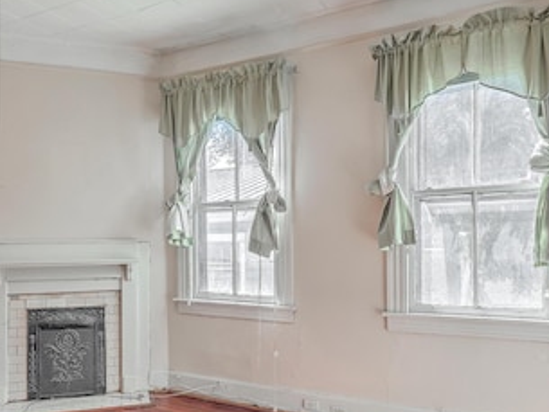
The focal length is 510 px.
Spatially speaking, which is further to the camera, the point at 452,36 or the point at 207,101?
the point at 207,101

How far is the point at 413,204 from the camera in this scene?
10.8ft

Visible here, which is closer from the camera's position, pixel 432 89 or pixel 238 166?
pixel 432 89

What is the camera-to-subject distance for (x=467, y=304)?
3106 mm

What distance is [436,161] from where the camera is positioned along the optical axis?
3256 millimetres

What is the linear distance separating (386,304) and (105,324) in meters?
2.20

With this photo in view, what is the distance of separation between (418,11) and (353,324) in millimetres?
2038

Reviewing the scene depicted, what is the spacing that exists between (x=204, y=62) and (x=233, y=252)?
1.53 metres

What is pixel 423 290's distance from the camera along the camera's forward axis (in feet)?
10.6

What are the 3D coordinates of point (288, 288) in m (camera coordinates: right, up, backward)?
(0.10, -0.61, -3.66)

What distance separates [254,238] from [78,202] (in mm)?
1491

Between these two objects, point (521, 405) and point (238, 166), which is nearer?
point (521, 405)

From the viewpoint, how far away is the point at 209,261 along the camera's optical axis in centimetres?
412

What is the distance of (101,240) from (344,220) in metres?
1.94

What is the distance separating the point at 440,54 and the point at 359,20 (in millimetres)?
639

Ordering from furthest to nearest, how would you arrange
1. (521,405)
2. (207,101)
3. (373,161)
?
(207,101), (373,161), (521,405)

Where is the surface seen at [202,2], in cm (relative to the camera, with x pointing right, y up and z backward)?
(-49, 134, -349)

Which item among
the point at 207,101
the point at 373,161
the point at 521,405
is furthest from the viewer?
the point at 207,101

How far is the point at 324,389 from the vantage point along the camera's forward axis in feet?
11.4

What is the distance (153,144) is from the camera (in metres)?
4.27

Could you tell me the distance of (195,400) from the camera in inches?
153

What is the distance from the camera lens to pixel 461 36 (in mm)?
3092

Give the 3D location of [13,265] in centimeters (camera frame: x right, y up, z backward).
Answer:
(-194, -45, -369)
